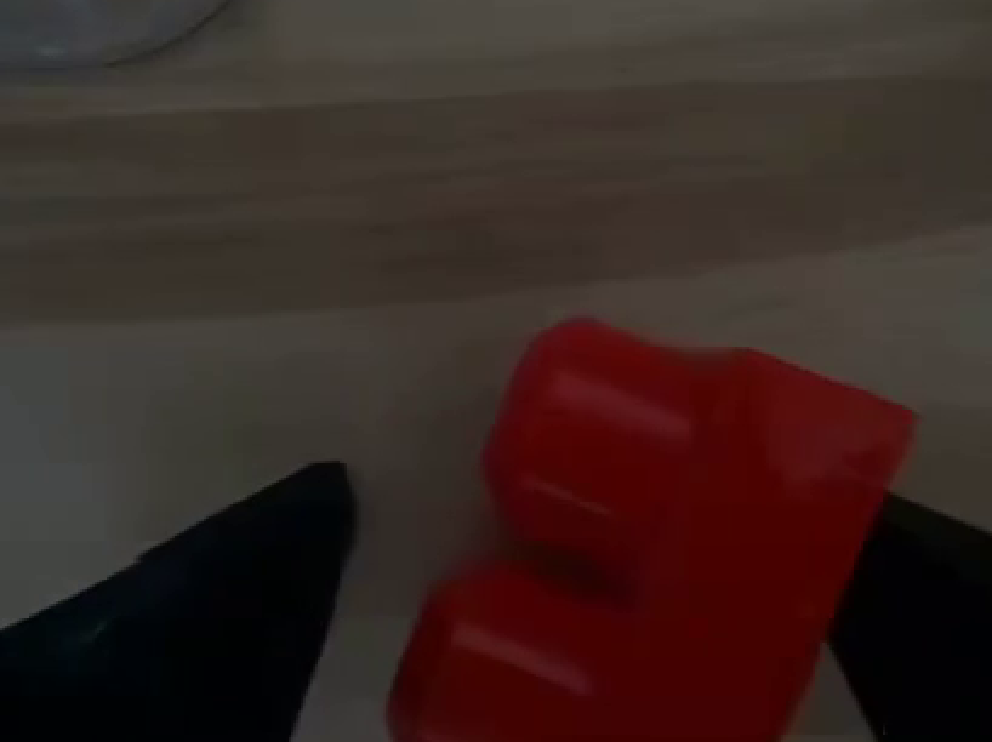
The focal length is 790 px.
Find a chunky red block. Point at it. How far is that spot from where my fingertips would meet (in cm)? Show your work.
Where the fingertips would meet: pixel (578, 493), depth ≈ 10.9 cm
Chunky red block: pixel (692, 466), depth ≈ 8.1 cm
Forward = object depth - fingertip depth = 8.1 - 10.9 = -2.8 cm
Right of the fingertips ≈ 0.9 cm
Down from the fingertips ≈ -0.7 cm
Distance = √(forward² + right² + down²) = √((-2.8)² + 0.9² + (-0.7)²) = 3.0 cm
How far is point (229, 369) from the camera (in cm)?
10.6
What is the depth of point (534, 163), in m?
0.104
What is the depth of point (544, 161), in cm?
10.4
